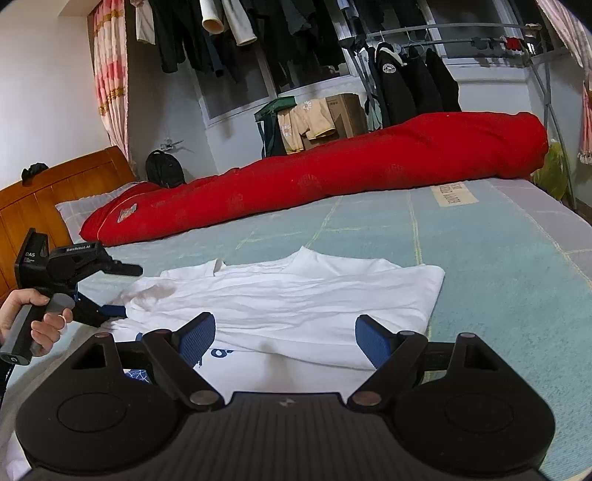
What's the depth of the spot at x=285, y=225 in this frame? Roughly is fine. 52 cm
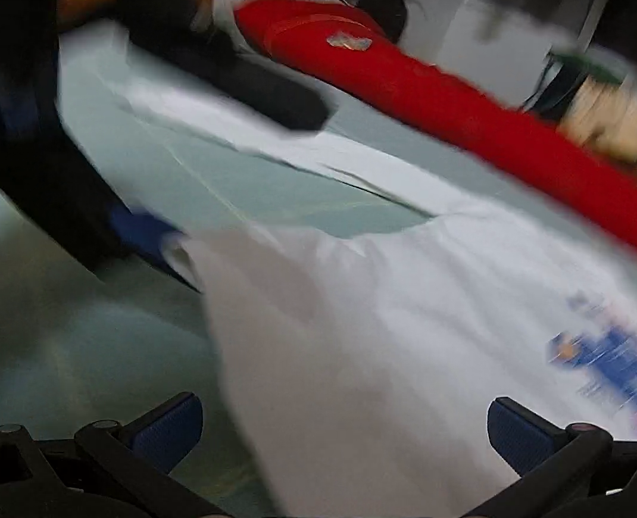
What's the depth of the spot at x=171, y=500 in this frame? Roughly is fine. 6 cm
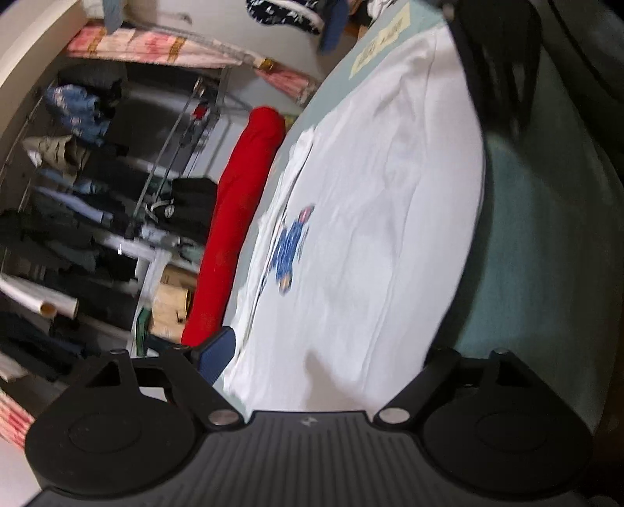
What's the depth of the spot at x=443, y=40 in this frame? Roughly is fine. 15 cm
